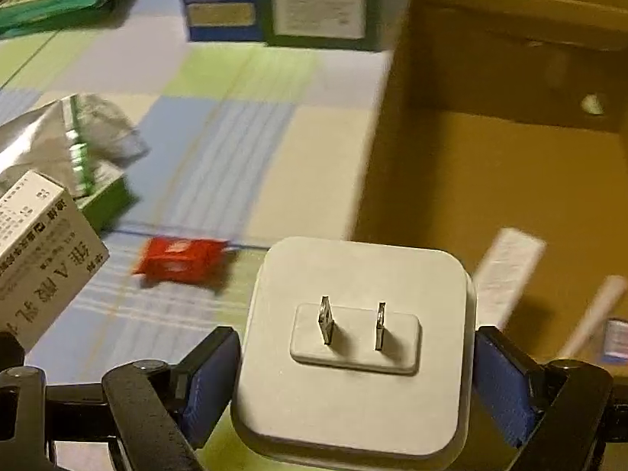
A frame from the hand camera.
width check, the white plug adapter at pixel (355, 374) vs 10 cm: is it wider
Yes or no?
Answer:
No
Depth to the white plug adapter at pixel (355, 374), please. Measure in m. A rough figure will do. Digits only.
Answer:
0.11
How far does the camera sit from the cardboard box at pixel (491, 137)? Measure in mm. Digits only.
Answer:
509
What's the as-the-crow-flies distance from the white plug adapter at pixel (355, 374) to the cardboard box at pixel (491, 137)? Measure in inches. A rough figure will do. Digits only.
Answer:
17
